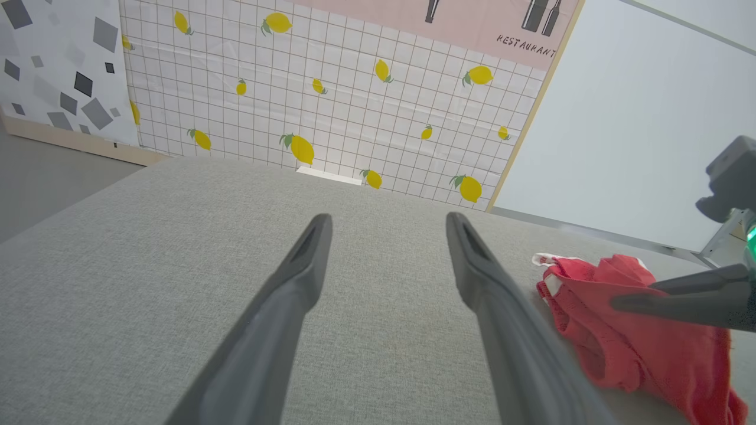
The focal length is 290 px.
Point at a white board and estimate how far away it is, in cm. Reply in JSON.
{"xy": [647, 108], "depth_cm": 93.9}
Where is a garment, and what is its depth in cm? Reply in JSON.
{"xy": [628, 335], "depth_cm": 21.2}
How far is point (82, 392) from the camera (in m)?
0.16
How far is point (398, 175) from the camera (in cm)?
97.7
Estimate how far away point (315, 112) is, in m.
0.89
